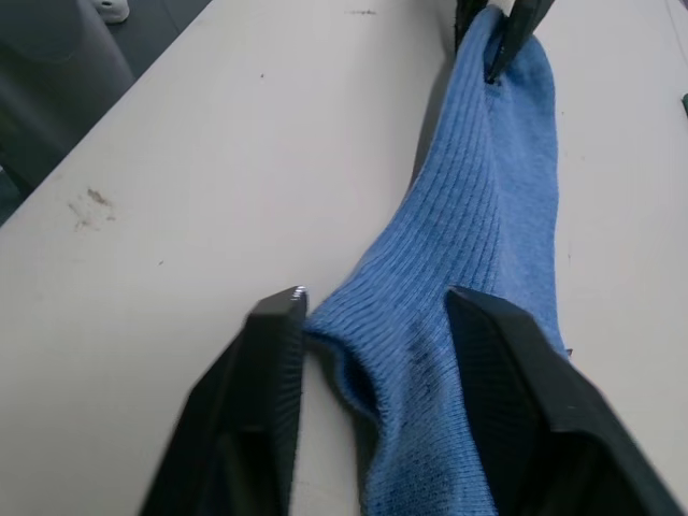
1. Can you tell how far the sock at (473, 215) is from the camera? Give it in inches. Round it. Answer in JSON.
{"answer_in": 5}
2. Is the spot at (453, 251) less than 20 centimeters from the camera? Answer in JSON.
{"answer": true}
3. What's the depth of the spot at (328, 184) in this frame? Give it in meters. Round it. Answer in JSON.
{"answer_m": 0.13}
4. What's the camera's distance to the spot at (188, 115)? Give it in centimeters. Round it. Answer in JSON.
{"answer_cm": 12}
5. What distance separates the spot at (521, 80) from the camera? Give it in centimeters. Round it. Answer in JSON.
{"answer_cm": 20}
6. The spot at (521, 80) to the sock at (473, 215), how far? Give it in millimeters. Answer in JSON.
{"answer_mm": 105}
